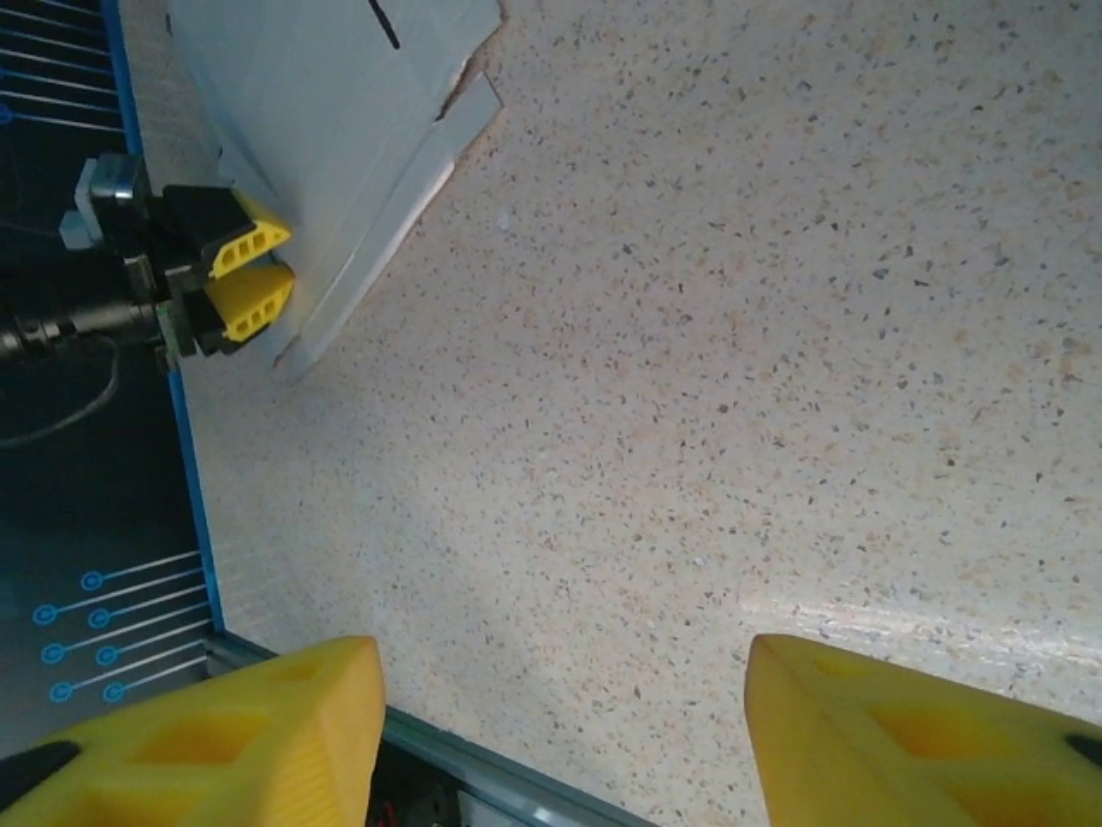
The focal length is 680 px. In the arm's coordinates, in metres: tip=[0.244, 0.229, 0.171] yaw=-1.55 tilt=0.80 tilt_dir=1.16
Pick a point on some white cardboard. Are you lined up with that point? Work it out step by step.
White cardboard: pixel (322, 112)
Going straight down, the gripper lands at: (912, 471)
Gap right in the picture ≈ -0.333 m
Gap up in the picture ≈ 0.172 m
Picture right, in the arm's axes = (cos(yaw), sin(yaw)) = (cos(-1.55), sin(-1.55)) = (0.021, -1.000)
Picture up, in the arm's axes = (-sin(yaw), cos(yaw)) = (1.000, 0.021)
Move = gap right × picture right + gap up × picture up = -0.333 × (0.021, -1.000) + 0.172 × (1.000, 0.021) = (0.165, 0.337) m
New position = tip + move = (0.244, 0.229) + (0.165, 0.337) = (0.409, 0.566) m
Length of the move = √(0.165² + 0.337²) = 0.375 m
Lined up (within 0.02 m)? 0.375 ≥ 0.02, so no
